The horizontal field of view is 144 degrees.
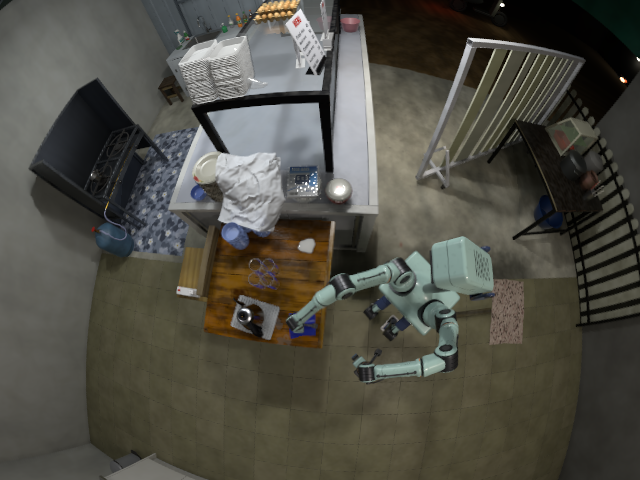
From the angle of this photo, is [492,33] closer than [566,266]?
No

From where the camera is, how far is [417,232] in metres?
2.251

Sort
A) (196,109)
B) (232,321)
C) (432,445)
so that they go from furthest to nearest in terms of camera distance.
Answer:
1. (432,445)
2. (232,321)
3. (196,109)

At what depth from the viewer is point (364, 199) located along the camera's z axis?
1.513 m

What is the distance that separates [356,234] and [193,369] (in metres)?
1.910

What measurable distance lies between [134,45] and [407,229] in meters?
4.486

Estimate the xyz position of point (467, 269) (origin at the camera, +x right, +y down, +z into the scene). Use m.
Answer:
(0.289, 0.058, 0.441)

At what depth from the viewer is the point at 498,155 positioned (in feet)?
8.191

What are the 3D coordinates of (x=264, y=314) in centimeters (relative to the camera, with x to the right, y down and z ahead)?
(-31.0, 41.6, 136.1)

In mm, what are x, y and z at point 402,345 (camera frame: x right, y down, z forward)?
(688, 879, 1928)

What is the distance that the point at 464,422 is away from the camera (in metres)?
1.610

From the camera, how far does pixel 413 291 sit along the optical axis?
4.118 ft

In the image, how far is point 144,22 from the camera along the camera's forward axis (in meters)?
2.217

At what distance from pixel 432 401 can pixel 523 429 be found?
4.036ft

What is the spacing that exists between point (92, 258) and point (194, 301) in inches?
67.20

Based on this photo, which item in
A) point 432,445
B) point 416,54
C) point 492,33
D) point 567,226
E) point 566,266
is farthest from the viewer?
point 492,33

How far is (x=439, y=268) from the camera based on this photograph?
48.8 centimetres

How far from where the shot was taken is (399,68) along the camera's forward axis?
313.3 centimetres

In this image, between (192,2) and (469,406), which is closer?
(469,406)

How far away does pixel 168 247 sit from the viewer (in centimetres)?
239.8

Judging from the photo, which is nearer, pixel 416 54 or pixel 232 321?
pixel 232 321

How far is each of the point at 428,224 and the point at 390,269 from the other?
54.84 inches

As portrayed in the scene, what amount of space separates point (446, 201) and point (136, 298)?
135.05 inches
